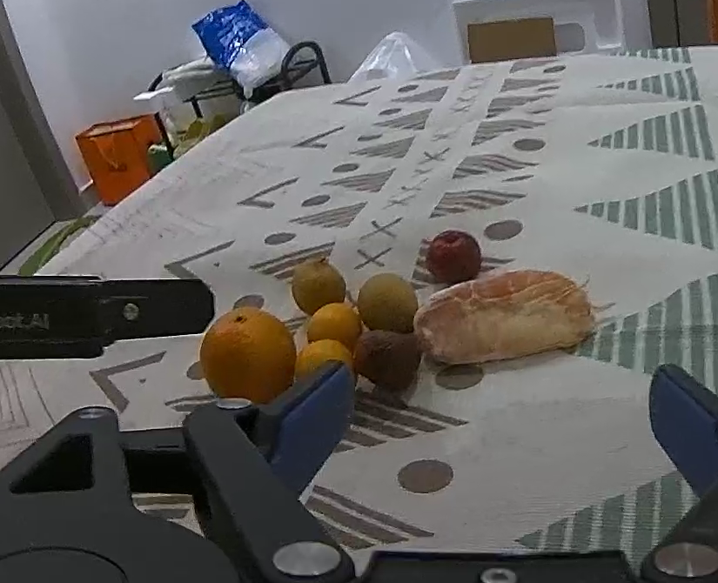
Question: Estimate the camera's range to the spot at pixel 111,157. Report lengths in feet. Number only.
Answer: 8.2

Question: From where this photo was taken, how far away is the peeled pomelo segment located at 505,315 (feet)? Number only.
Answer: 0.8

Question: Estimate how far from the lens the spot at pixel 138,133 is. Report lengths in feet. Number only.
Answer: 7.7

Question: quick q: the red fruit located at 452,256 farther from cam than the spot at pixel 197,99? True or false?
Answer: false

